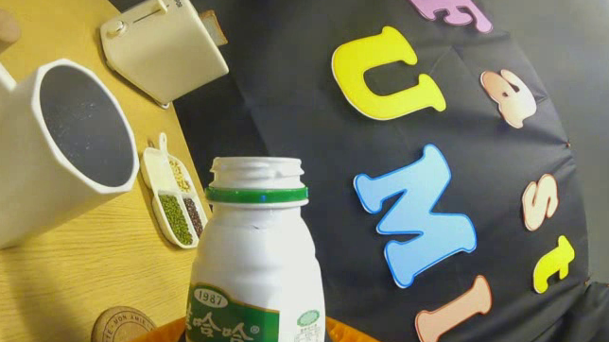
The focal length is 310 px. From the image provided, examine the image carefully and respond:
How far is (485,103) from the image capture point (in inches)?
31.27

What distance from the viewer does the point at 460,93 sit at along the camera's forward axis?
790mm

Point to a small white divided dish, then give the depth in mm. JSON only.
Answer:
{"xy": [174, 198], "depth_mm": 336}

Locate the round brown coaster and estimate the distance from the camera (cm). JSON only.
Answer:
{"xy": [119, 331], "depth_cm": 14.2}

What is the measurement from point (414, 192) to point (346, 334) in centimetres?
68.4

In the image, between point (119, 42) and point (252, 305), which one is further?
point (119, 42)

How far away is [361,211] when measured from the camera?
0.73 m

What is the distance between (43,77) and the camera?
0.267ft

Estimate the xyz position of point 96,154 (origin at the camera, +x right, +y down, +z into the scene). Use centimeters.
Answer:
(-9.4, -1.1, 12.0)

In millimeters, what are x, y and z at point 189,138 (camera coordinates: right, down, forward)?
(-282, -98, 730)

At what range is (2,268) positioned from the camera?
8.9cm

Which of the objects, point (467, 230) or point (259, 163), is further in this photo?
point (467, 230)

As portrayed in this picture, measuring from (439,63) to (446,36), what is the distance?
139mm

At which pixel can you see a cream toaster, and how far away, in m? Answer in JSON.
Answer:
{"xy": [165, 43], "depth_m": 0.372}

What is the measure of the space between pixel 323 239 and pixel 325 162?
0.21 m

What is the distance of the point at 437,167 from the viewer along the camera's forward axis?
75.9 cm

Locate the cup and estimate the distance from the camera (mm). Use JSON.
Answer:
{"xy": [34, 155], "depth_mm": 71}

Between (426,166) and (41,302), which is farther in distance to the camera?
(426,166)

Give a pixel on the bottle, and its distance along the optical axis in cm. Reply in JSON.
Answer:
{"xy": [256, 311], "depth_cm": 8.8}

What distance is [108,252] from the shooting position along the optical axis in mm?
186

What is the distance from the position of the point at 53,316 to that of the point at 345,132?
71.5cm

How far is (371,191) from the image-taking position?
0.74m
